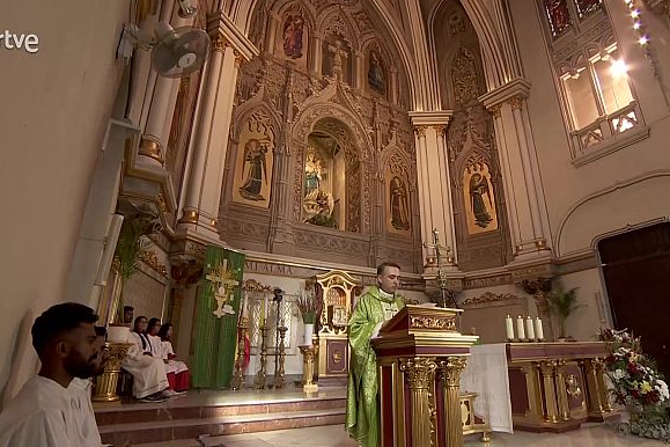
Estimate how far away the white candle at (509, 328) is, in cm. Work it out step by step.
Edge pixels: (508, 314), (511, 341)
Physical span ≈ 38.7 cm
Span in pixels = √((511 − 508)² + (341 − 314)²) = 27 px
Focal length ≈ 400 px
Depth = focal length × physical span / span in pixels = 400 × 38.7 / 27 = 573.3 cm
